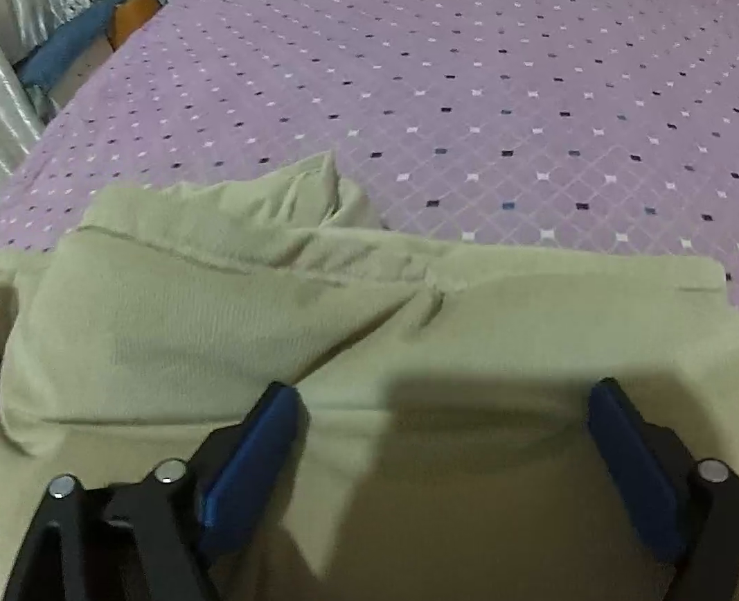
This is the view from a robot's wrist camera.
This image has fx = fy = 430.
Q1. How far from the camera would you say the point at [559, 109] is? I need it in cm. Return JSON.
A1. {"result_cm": 31.1}

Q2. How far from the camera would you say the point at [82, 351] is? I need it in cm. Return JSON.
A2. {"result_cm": 14.8}

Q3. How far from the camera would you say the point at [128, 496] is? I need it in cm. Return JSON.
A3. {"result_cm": 7.0}

